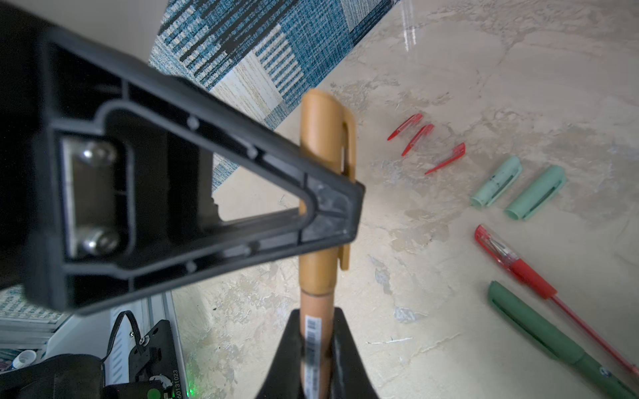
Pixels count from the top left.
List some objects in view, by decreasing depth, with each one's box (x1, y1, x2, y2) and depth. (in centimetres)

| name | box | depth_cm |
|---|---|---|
| blue patterned rug | [149, 0, 396, 191] | 43.3 |
| light green marker cap | [470, 155, 523, 207] | 21.7 |
| light green marker cap | [505, 165, 567, 220] | 19.9 |
| red pen | [475, 224, 639, 377] | 19.8 |
| dark green marker | [488, 281, 639, 399] | 15.7 |

